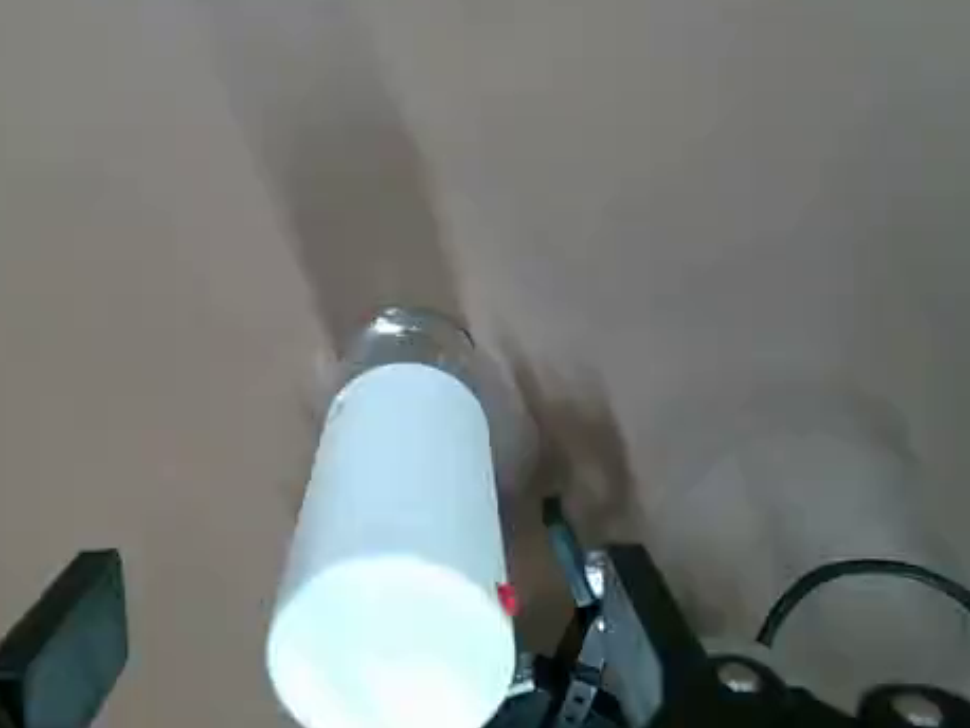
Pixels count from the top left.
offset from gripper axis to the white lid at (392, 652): 0.3 cm to the right / 3.8 cm down
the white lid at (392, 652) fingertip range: 4.7 cm
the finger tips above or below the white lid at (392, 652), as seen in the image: above
